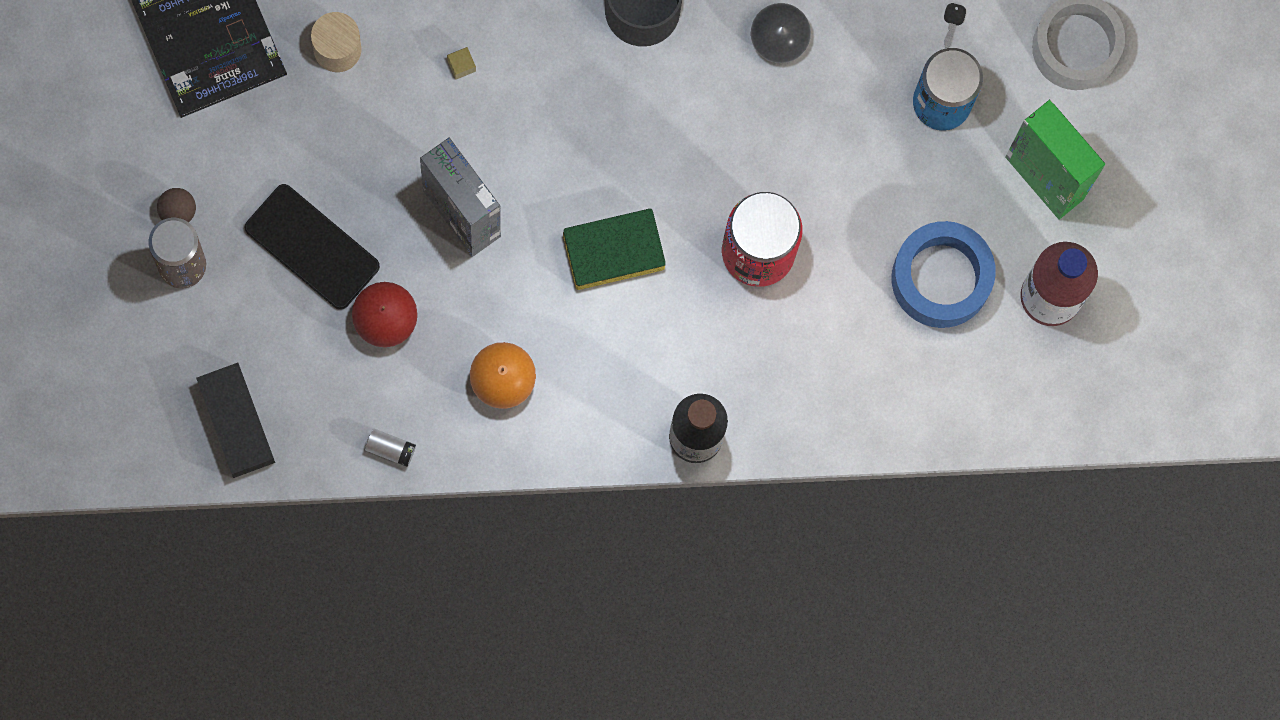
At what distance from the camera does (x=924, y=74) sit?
471.0cm

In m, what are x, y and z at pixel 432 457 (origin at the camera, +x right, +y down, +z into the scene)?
(-0.227, 0.106, 4.743)

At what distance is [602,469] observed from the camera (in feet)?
15.571

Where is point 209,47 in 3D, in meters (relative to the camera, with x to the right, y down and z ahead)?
(-0.476, -0.346, 4.803)

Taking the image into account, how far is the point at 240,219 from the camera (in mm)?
4783

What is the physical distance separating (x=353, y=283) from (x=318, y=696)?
38.09 inches

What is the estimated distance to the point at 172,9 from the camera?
4.810 m

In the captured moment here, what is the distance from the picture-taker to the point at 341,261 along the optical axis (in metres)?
4.769

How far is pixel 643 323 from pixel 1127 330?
0.534m

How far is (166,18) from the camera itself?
4808 mm

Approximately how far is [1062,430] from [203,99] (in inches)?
39.91

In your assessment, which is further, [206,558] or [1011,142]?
[206,558]

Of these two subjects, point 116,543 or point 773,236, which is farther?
point 116,543

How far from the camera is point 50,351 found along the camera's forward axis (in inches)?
187.04

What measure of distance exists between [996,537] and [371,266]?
3.940 ft

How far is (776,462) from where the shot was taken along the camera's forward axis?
4753 millimetres
